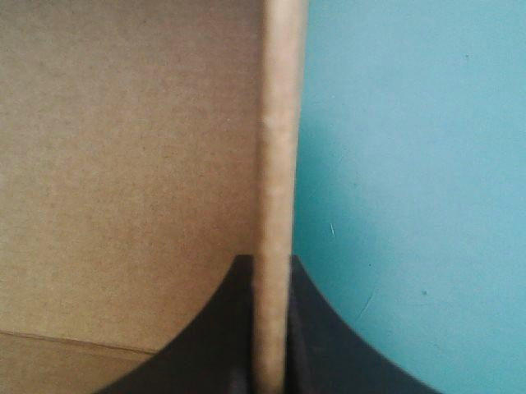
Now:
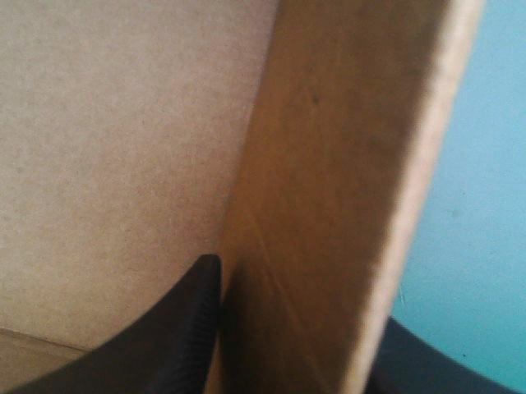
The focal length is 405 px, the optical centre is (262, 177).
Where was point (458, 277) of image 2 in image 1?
[364, 216]
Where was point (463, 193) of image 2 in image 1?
[362, 172]
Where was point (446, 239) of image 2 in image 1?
[356, 196]
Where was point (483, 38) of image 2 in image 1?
[362, 101]
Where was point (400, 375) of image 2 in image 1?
on the gripper
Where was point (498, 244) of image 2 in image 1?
[382, 198]
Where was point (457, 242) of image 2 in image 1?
[361, 197]
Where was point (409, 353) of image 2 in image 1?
on the gripper
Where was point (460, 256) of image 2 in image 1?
[364, 205]
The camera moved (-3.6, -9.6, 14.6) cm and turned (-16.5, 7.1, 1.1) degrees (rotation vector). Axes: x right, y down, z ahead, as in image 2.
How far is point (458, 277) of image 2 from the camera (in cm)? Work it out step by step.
Match in image 1: (364, 216)
Lens distortion: small
With the camera's turn undone = (364, 216) rotated by (16.5, -7.1, -1.1) degrees = (312, 97)
Shift in y = 97 − 277 = -180 px
Pixels from centre = 97 − 177 = -80 px
Depth = (focal length × move down − pixels from centre × move ahead) ÷ shift = (405 × (-9.6) − (-80) × 14.6) ÷ (-180) = (-3888 − (-1168)) ÷ (-180) = -2720 ÷ (-180) = 15.1 cm
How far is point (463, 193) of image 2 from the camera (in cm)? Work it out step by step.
Match in image 1: (362, 172)
Lens distortion: small
With the camera's turn undone = (362, 172) rotated by (16.5, -7.1, -1.1) degrees = (312, 51)
Shift in x = 312 − 463 = -151 px
Pixels from centre = 312 − 262 = 50 px
Depth = (focal length × move right − pixels from centre × move ahead) ÷ shift = (405 × (-3.6) − 50 × 14.6) ÷ (-151) = (-1458 − 730) ÷ (-151) = -2188 ÷ (-151) = 14.5 cm
